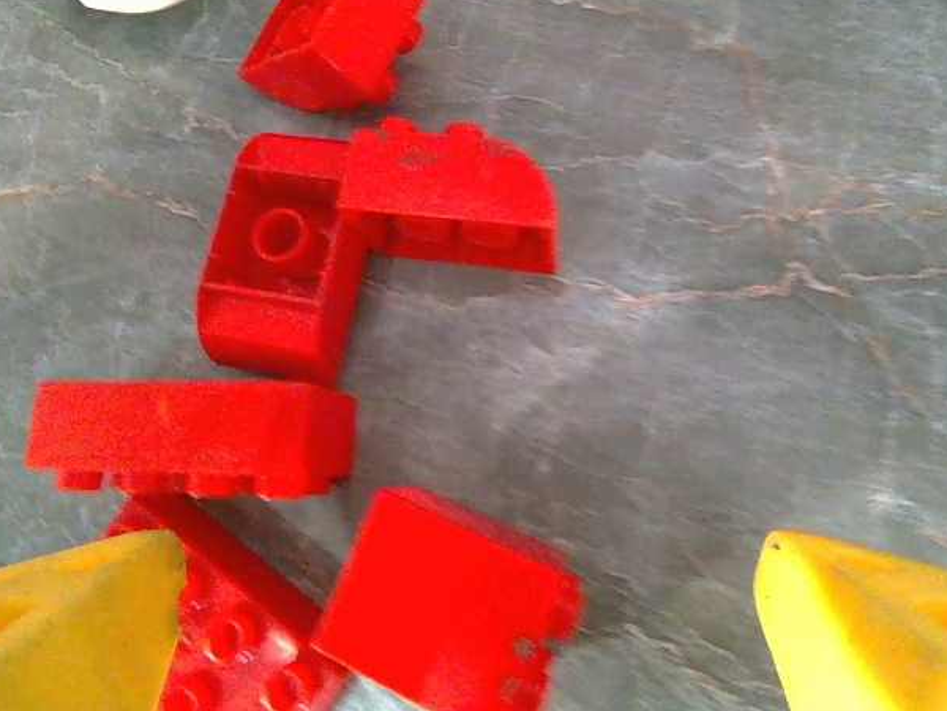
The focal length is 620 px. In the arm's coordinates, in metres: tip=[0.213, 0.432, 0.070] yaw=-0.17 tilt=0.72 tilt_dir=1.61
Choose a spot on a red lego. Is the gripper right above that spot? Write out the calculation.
Red lego: pixel (447, 607)
Spot straight below the gripper: (490, 548)
Offset right in the picture ~ -0.008 m
Offset up in the picture ~ -0.011 m
Picture right, in the arm's axes = (cos(yaw), sin(yaw)) = (cos(-0.17), sin(-0.17)) = (0.986, -0.169)
Picture up, in the arm's axes = (-sin(yaw), cos(yaw)) = (0.169, 0.986)
Move = offset right * picture right + offset up * picture up = -0.008 * (0.986, -0.169) + (-0.011) * (0.169, 0.986) = (-0.010, -0.009) m
New position = tip + move = (0.213, 0.432) + (-0.010, -0.009) = (0.203, 0.423) m
Length of the move = sqrt((-0.010)**2 + (-0.009)**2) = 0.013 m
Lined up (within 0.02 m)? 0.013 < 0.02, so yes
